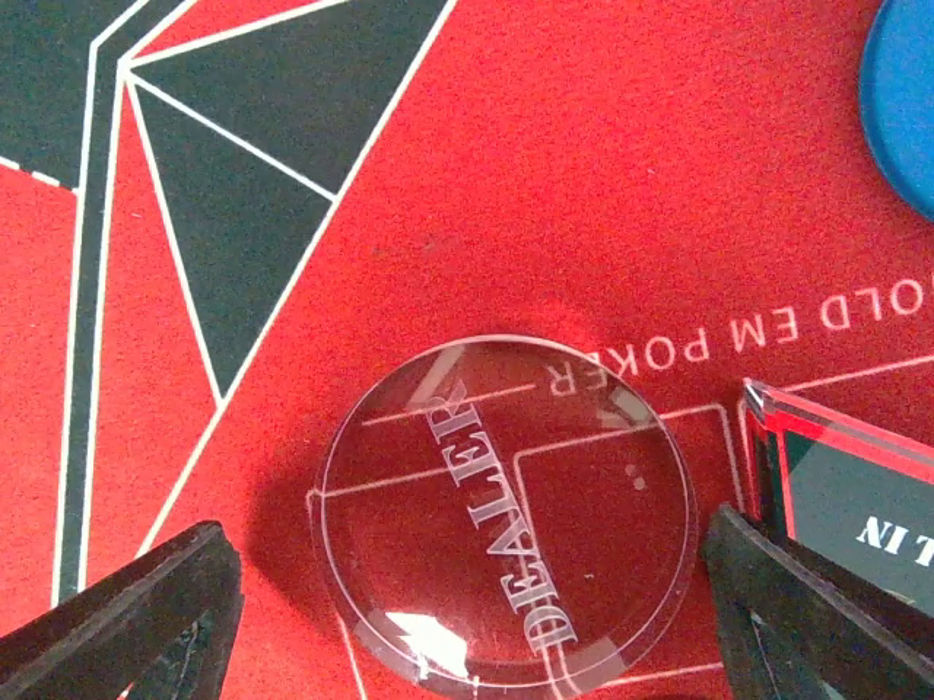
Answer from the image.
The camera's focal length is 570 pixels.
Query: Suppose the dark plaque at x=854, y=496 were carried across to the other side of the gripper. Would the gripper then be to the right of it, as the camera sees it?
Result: Yes.
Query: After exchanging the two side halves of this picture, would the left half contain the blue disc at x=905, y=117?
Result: Yes.
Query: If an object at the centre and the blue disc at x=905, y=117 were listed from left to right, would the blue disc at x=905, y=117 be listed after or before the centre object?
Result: After.
